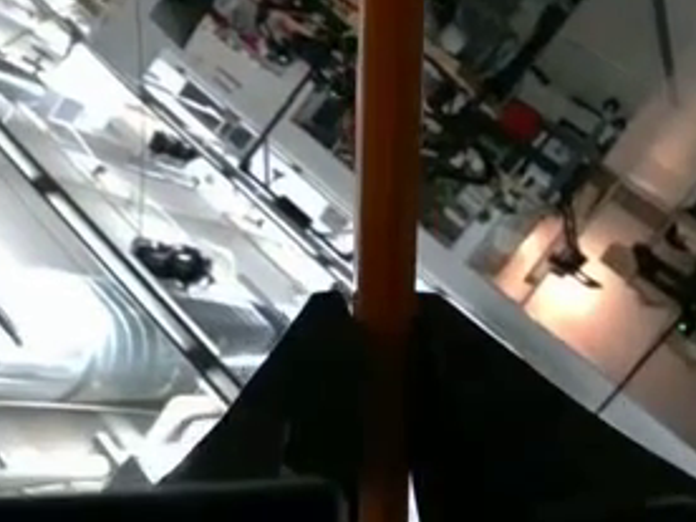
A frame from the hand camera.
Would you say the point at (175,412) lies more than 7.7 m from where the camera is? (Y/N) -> N
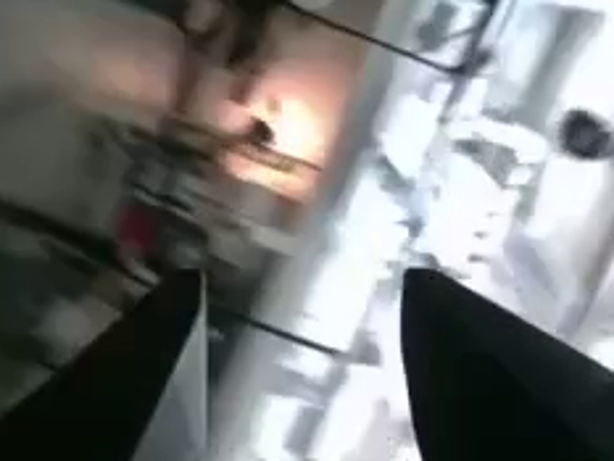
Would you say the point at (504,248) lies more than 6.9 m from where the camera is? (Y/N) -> N
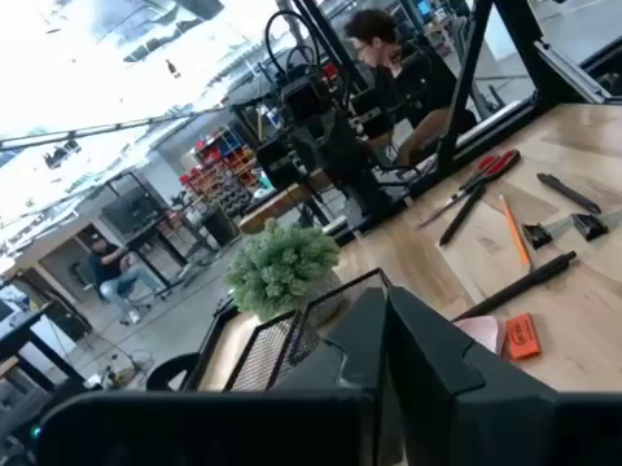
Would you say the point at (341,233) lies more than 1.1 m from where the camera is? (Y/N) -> N
